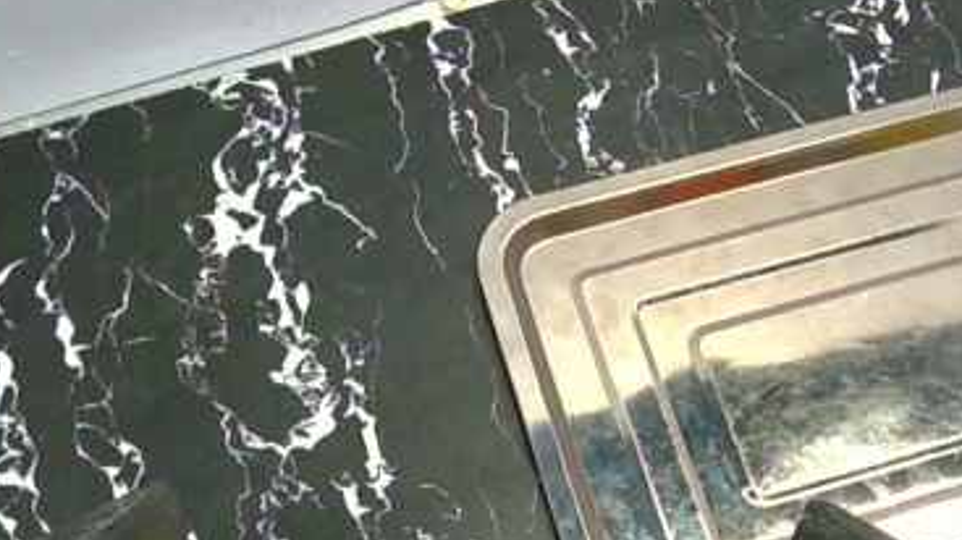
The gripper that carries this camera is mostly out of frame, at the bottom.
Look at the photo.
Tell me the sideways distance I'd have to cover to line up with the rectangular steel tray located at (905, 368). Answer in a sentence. The left-right offset of the rectangular steel tray located at (905, 368) with respect to the end effector is 0.193 m right.
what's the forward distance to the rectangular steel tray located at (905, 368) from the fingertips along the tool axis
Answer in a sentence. The approach-axis offset between the TCP and the rectangular steel tray located at (905, 368) is 0.237 m.
